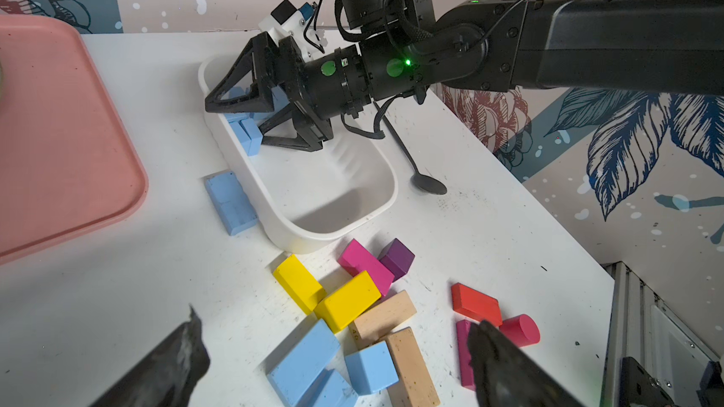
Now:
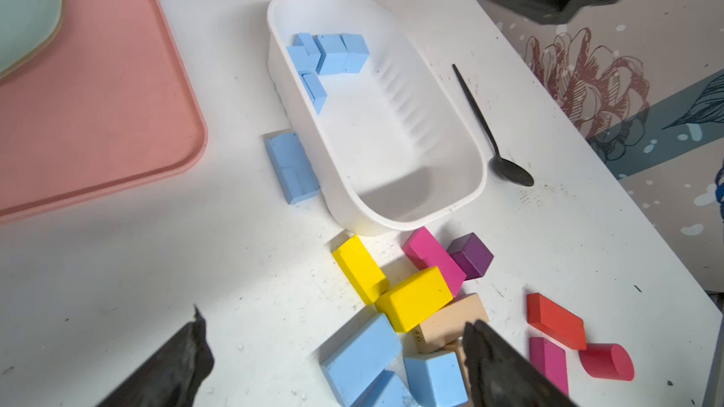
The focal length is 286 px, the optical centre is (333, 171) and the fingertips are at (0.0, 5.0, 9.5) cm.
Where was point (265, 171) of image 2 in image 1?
[206, 209]
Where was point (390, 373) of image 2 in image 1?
[330, 370]
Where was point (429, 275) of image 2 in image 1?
[359, 278]
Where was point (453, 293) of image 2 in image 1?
[381, 291]
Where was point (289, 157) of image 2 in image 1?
[227, 193]
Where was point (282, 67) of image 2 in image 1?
[214, 117]
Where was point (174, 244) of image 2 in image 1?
[120, 284]
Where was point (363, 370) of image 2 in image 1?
[305, 372]
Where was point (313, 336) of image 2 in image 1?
[258, 350]
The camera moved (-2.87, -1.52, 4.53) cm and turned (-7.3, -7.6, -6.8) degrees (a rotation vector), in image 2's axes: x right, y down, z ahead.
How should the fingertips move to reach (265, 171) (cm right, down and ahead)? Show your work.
In image 1: (206, 209)
Lens distortion: small
Corrected for the turn = (206, 209) rotated by (7.3, 7.6, 6.8) degrees = (248, 159)
Parallax in x = 248 - 265 = -17 px
Pixels from centre = 248 - 333 = -85 px
Depth = (focal length × move right - pixels from centre × move ahead) / parallax = (286 × (-2.87) - (-85) × 4.53) / (-17) = (-820.82 - (-385.05)) / (-17) = -435.77 / (-17) = 25.6 cm
Right of the camera = (x - centre x) × depth / focal length = (265 - 333) × 25.6 / 286 = -6.1 cm
Down from the camera = (y - centre y) × depth / focal length = (171 - 171) × 25.6 / 286 = 0.0 cm
Offset = (right, down, depth) - fingertips = (-6.1, 0.0, 25.6) - (0.0, 5.0, 9.5) = (-6.1, -5.0, 16.1) cm
Would the fingertips close on that exact spot? no
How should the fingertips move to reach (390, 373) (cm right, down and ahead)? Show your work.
In image 1: (330, 370)
Lens distortion: small
Corrected for the turn = (330, 370) rotated by (7.3, 7.6, 6.8) degrees = (347, 321)
Parallax in y = 321 - 373 = -52 px
Pixels from centre = 321 - 171 = 150 px
Depth = (focal length × move down - pixels from centre × move ahead) / parallax = (286 × (-1.52) - 150 × 4.53) / (-52) = (-434.72 - 679.5) / (-52) = -1114.22 / (-52) = 21.4 cm
Right of the camera ≈ 4.3 cm
Down from the camera ≈ 14.1 cm
Offset = (right, down, depth) - fingertips = (4.3, 14.1, 21.4) - (0.0, 5.0, 9.5) = (4.3, 9.1, 11.9) cm
Would the fingertips close on that exact spot? no
